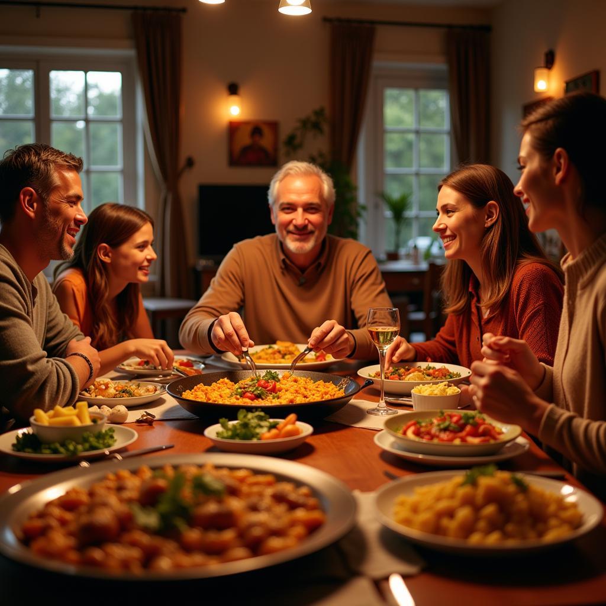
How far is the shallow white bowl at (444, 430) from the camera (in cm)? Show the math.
Edge pixels: (385, 431), (521, 431)
Actual size ≈ 24.9 cm
Size in the image = 521 - 385 = 136 px
Focal length ≈ 680 px
Depth = focal length * actual size / size in the image = 680 * 24.9 / 136 = 124.5 cm
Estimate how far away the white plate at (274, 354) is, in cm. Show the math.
Edge pixels: (220, 357), (340, 359)
Actual size ≈ 37.9 cm
Size in the image = sqrt((340 - 220)^2 + (359 - 357)^2) = 120 px
Depth = focal length * actual size / size in the image = 680 * 37.9 / 120 = 214.8 cm
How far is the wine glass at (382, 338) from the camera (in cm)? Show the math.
Edge pixels: (382, 308), (382, 415)
Actual size ≈ 26.6 cm
Size in the image = 415 - 308 = 107 px
Depth = focal length * actual size / size in the image = 680 * 26.6 / 107 = 169.0 cm
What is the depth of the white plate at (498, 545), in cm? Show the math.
Edge pixels: (377, 508), (603, 518)
Actual size ≈ 32.0 cm
Size in the image = sqrt((603 - 377)^2 + (518 - 508)^2) = 226 px
Depth = focal length * actual size / size in the image = 680 * 32.0 / 226 = 96.3 cm
